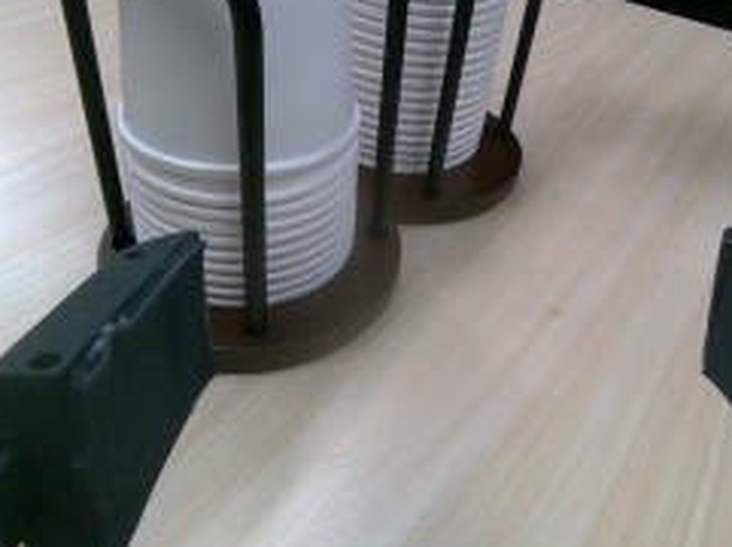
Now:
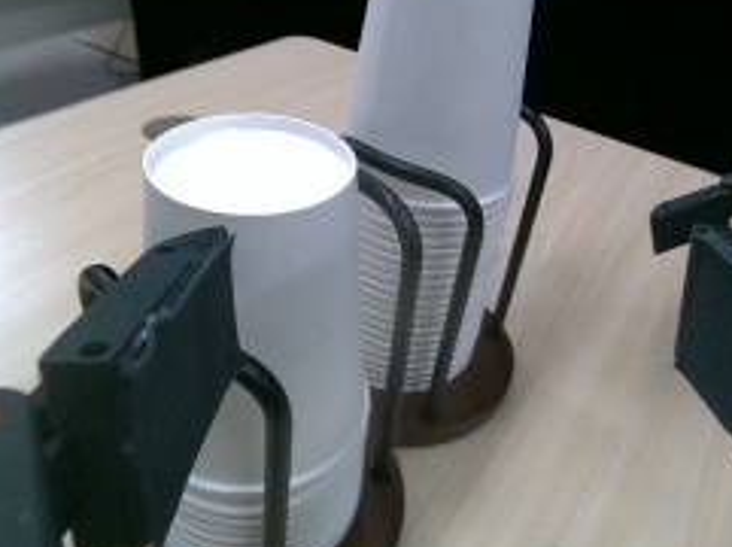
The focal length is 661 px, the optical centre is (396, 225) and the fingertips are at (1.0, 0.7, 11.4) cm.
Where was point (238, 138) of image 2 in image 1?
out of view
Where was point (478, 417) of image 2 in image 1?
[483, 199]
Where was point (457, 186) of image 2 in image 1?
out of view
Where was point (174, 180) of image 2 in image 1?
out of view
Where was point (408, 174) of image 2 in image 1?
out of view
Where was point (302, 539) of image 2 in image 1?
[286, 253]
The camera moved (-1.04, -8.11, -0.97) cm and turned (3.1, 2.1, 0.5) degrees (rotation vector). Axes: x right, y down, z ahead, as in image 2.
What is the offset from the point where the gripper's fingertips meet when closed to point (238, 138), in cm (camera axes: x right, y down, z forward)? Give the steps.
Match in image 1: out of view, so can't triangulate
Depth ≈ 18.3 cm
Right of the camera = (x − centre x) × depth / focal length = (238 − 396) × 18.3 / 661 = -4.4 cm
Down from the camera = (y − centre y) × depth / focal length = (138 − 225) × 18.3 / 661 = -2.4 cm
Offset = (right, down, depth) − fingertips = (-4.4, -2.4, 18.3) − (1.0, 0.7, 11.4) = (-5.4, -3.1, 6.9) cm
Would closing now pinch that exact spot? no
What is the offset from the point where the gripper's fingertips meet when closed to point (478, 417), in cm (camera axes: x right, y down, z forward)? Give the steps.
Match in image 1: (483, 199)
Lens distortion: small
With the camera's turn undone = (483, 199) rotated by (-3.1, -2.1, -0.5) degrees = (458, 234)
Disparity in y = 234 − 417 = -183 px
Pixels from centre = 234 − 225 = 9 px
Depth = (focal length × move down − pixels from centre × move ahead) / disparity = (661 × (-8.11) − 9 × (-0.97)) / (-183) = (-5360.71 − (-8.73)) / (-183) = -5351.98 / (-183) = 29.2 cm
Right of the camera = (x − centre x) × depth / focal length = (478 − 396) × 29.2 / 661 = 3.6 cm
Down from the camera = (y − centre y) × depth / focal length = (417 − 225) × 29.2 / 661 = 8.5 cm
Offset = (right, down, depth) − fingertips = (3.6, 8.5, 29.2) − (1.0, 0.7, 11.4) = (2.6, 7.8, 17.8) cm
Would closing now pinch that exact spot? no
